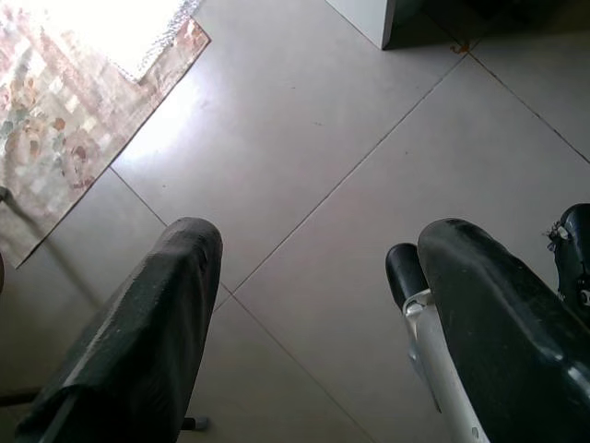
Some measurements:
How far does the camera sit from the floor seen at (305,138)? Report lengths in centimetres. 65.8 cm
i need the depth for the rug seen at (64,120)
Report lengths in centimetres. 74.0 cm
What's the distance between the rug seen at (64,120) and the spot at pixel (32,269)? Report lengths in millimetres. 323 mm
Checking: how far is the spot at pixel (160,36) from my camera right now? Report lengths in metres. 0.691 m
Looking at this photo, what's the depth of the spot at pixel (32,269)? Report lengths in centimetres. 78.7 cm
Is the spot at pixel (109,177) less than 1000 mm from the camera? yep
